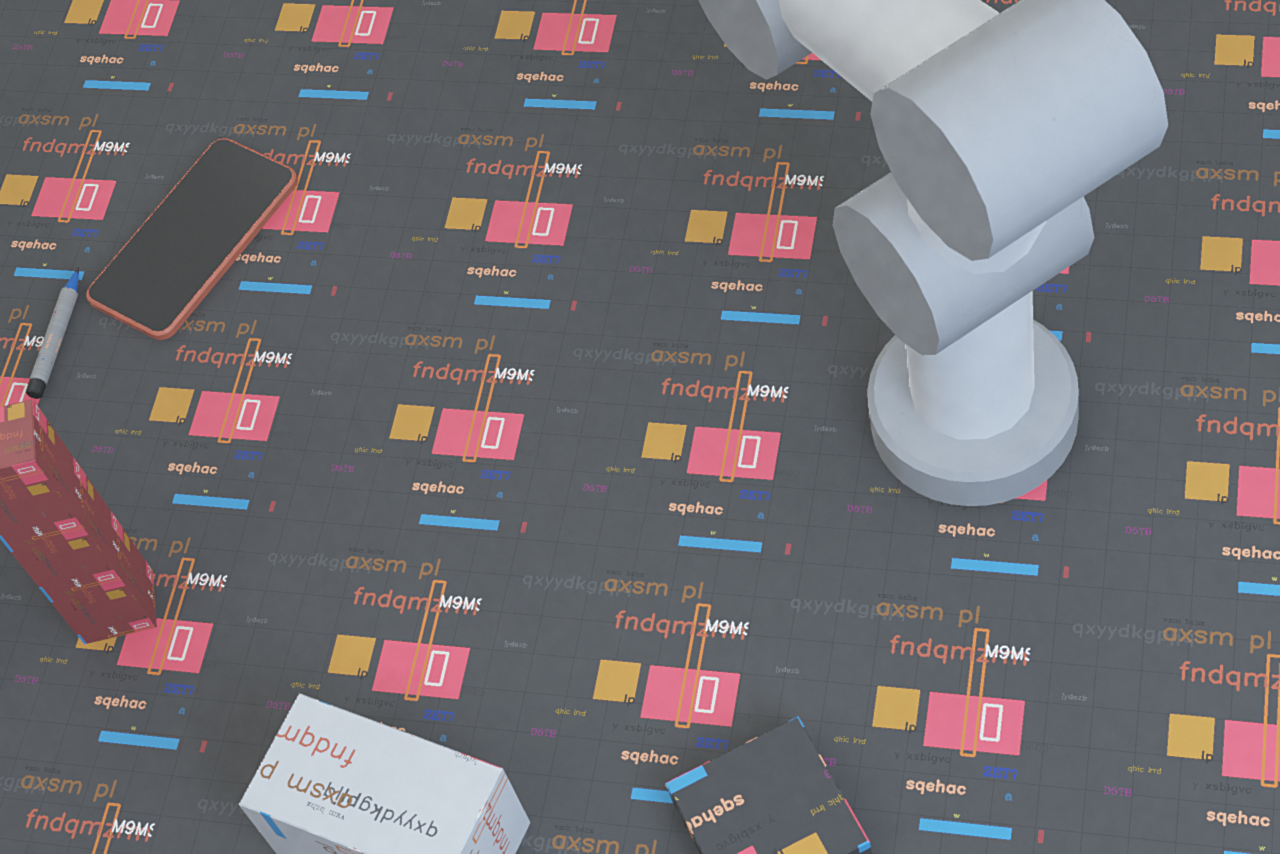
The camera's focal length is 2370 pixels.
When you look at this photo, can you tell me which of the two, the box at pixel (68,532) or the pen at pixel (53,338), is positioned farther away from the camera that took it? the pen
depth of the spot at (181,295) 148 centimeters
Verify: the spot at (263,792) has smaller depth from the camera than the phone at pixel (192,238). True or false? true
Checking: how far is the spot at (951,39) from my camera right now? 107 centimeters
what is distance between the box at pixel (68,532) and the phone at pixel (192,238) 30 centimeters
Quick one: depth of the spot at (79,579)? 131 centimeters
